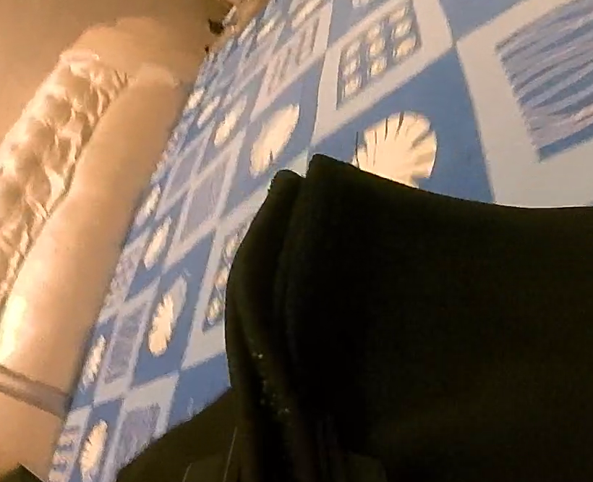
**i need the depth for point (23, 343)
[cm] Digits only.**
98.7

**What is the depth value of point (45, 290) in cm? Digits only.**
108.6

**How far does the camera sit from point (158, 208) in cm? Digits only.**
118.1

